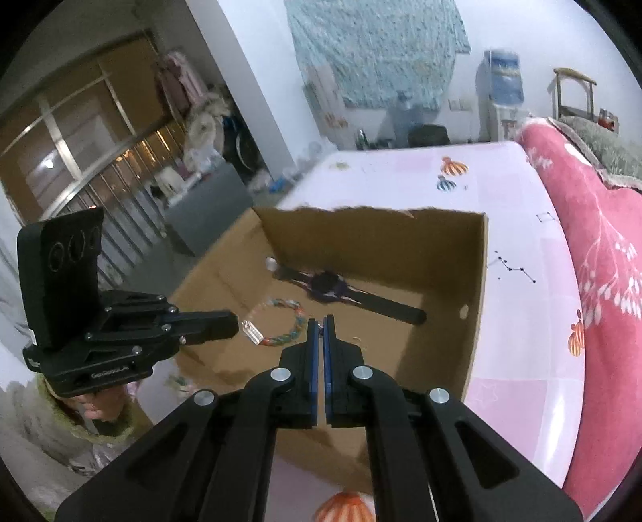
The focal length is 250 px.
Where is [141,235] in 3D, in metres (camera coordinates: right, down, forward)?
(-1.743, -0.299, 1.982)

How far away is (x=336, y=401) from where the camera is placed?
0.069 meters

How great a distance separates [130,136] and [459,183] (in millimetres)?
2699

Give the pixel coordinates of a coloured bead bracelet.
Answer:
[299,322]

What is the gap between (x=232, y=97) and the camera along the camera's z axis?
1.522 metres

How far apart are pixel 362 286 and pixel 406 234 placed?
0.320 feet

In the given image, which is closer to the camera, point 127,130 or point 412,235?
point 412,235

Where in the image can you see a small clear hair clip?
[253, 332]

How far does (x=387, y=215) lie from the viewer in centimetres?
23.0

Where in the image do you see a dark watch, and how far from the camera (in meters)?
(333, 287), 0.306 meters

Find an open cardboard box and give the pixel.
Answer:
(478,289)

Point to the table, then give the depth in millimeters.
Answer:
(522,321), 187 millimeters

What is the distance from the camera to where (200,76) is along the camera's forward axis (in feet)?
5.336

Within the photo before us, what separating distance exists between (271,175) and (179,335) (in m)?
1.896

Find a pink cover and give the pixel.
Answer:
[602,241]

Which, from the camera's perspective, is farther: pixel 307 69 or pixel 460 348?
pixel 307 69

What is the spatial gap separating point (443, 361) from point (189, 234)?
153.7 centimetres

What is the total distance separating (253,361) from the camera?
285mm

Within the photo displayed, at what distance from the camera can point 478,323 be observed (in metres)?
0.116

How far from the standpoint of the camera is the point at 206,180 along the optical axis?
1325mm

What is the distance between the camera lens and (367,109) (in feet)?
5.281

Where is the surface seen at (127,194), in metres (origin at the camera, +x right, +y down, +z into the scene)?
(-1.829, -0.688, 1.783)

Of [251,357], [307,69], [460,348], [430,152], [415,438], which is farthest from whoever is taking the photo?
[307,69]
